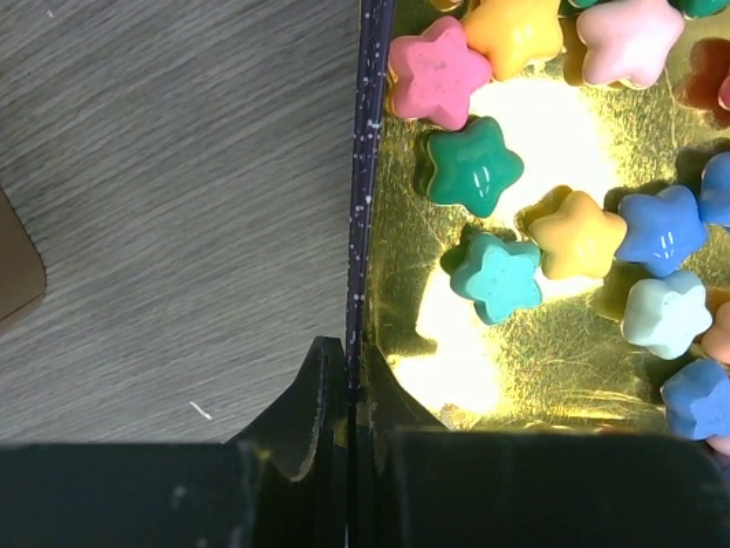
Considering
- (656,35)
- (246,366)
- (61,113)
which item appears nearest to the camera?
(656,35)

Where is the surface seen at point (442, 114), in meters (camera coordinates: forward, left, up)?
(0.126, -0.018, 0.037)

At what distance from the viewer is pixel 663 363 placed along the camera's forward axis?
6.41 inches

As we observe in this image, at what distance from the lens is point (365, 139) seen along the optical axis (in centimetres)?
8.7

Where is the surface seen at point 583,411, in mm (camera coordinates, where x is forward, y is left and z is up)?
(171, -70, -44)

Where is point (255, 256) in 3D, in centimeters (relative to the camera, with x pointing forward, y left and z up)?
(18.9, 3.8, 0.6)

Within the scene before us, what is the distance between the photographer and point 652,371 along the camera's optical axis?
0.538 ft

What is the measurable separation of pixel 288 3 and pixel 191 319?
0.113 meters

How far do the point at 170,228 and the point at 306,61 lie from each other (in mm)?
74

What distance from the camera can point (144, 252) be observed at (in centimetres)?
19.2

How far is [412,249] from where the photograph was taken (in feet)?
0.495

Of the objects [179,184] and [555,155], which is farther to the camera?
[179,184]

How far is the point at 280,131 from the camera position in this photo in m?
0.172

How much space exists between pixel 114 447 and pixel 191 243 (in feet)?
0.539

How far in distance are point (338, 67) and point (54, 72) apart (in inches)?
3.61

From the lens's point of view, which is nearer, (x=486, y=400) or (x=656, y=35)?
(x=656, y=35)

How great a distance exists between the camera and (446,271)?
0.500ft

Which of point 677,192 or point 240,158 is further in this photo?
point 240,158

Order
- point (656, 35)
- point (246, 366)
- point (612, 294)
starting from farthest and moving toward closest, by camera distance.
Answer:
point (246, 366) → point (612, 294) → point (656, 35)

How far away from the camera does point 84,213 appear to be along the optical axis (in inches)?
7.42

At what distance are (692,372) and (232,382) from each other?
157 mm

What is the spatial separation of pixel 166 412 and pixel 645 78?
0.201 metres

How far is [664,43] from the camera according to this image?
122 millimetres
